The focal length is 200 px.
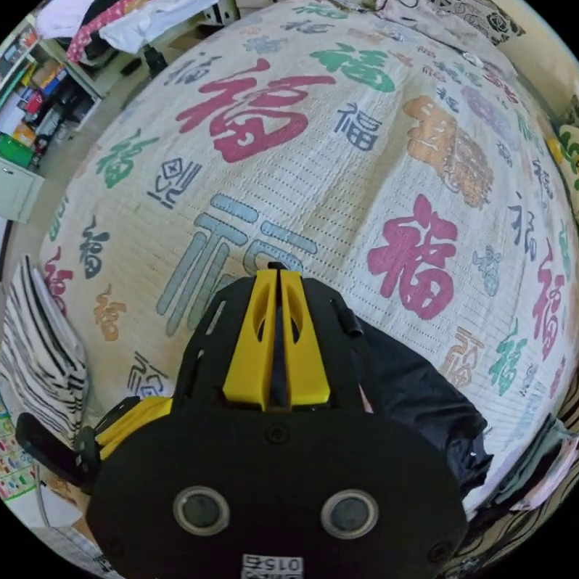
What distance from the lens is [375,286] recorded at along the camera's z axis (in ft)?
0.597

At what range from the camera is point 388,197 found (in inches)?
7.09

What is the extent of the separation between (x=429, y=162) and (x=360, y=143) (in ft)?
0.293

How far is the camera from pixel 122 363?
18.5cm

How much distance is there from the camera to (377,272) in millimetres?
182

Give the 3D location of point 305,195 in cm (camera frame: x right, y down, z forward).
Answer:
(1.6, -9.0, 18.2)

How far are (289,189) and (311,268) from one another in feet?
0.263

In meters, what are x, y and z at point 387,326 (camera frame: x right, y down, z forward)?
(0.095, 0.037, 0.182)

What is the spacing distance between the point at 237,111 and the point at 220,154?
0.071 meters

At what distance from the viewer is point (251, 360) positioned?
0.070 m

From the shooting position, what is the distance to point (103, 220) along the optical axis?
0.184m

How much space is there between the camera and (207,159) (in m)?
0.183

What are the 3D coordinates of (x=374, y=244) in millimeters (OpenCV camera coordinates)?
(81, -41, 181)

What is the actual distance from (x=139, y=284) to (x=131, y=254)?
0.120 ft

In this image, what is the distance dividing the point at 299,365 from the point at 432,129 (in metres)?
0.323

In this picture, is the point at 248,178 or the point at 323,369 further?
the point at 248,178

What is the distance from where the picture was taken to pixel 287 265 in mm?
176

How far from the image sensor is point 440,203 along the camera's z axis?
0.180m

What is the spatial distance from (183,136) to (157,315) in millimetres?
214

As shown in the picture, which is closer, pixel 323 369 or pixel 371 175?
pixel 323 369

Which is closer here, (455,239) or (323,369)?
(323,369)
